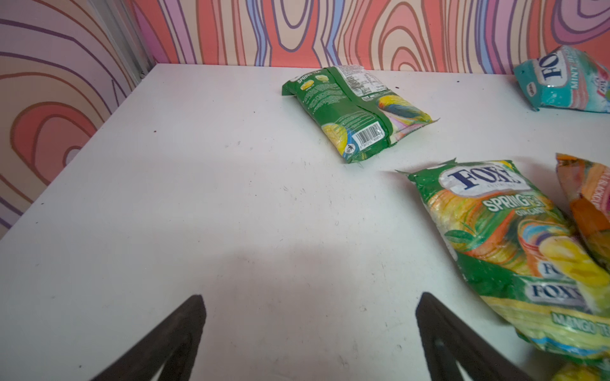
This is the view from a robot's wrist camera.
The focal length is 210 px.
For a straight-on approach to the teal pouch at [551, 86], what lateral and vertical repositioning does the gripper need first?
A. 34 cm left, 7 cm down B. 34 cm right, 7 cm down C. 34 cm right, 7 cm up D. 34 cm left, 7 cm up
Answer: C
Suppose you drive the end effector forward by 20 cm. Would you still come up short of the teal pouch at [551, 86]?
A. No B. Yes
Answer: B
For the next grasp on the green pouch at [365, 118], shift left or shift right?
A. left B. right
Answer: B
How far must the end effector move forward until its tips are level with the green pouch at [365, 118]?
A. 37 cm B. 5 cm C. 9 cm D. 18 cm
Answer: D
